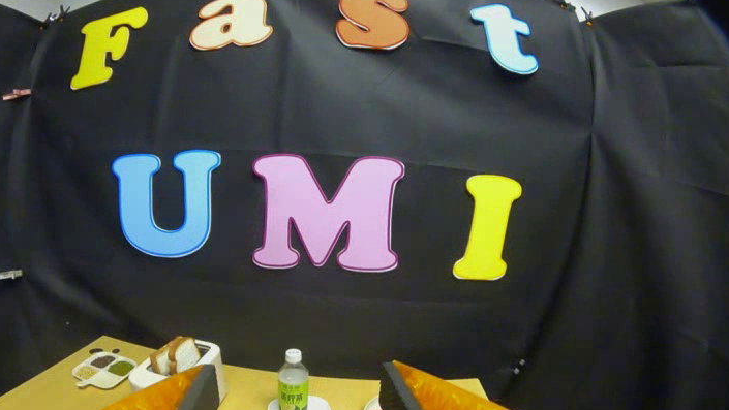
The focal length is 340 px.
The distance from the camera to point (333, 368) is 0.861 m.
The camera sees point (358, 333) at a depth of 0.855 m.
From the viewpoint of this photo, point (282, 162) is 0.807 m away.
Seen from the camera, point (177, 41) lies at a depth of 0.762 m.
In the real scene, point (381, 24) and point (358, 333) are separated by 0.956 m, point to point.
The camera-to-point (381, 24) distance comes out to 0.791 m.
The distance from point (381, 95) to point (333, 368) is 0.855 m.
